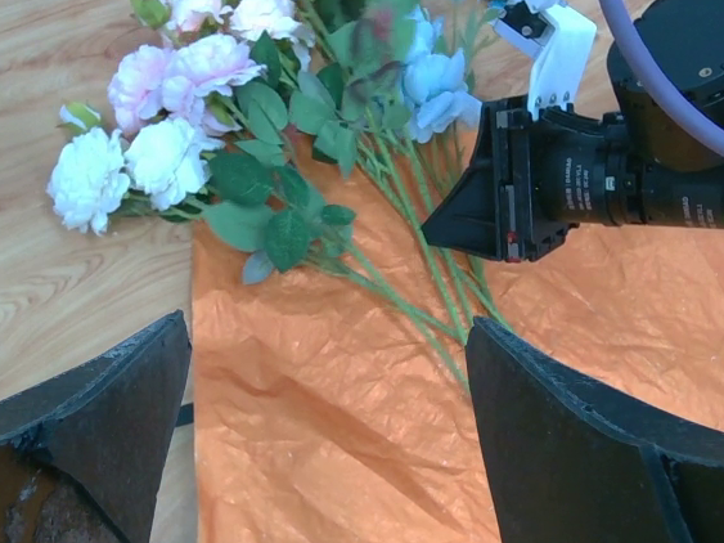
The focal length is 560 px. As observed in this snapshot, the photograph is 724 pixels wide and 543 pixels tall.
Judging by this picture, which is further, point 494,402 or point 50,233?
point 50,233

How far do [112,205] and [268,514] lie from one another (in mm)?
227

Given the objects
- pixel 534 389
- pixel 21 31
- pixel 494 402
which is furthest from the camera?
pixel 21 31

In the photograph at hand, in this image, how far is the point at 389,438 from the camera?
15.24 inches

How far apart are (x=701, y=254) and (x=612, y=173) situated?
0.695 feet

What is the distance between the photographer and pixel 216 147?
0.39 m

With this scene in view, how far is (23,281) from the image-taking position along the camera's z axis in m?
0.39

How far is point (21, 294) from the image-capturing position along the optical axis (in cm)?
38.2

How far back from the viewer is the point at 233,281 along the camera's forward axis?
403mm

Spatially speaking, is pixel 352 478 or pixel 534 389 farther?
pixel 352 478

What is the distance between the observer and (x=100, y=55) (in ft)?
1.49

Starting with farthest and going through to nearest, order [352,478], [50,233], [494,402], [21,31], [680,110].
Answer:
[21,31] → [50,233] → [352,478] → [680,110] → [494,402]

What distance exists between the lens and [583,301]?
44.6cm

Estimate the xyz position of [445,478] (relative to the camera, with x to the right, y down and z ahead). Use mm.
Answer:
(56, 140, 383)

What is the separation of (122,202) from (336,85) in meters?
0.19

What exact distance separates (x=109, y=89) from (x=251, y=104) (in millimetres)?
107

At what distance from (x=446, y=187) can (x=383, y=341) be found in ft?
0.46

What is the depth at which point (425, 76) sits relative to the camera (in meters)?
0.42

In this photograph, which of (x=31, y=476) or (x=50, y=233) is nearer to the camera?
(x=31, y=476)

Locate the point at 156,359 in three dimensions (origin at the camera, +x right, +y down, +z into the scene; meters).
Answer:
(-0.044, 0.019, 0.117)

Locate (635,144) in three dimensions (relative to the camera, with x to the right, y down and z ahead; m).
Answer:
(0.133, -0.062, 0.276)

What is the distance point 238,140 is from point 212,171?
0.03m

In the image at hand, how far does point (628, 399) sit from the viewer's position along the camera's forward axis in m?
0.10
